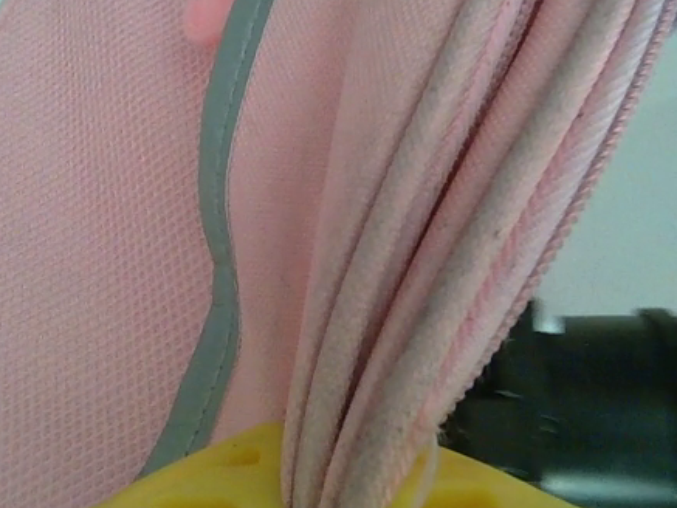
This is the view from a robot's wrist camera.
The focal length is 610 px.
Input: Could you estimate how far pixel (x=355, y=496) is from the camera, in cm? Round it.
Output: 7 cm
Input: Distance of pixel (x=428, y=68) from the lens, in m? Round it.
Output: 0.08 m
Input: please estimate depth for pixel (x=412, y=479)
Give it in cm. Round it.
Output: 7 cm
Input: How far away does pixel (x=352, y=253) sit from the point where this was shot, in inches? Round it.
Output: 3 in
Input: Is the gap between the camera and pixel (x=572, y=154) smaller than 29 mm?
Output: no
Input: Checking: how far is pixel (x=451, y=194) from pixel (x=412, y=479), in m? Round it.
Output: 0.03 m
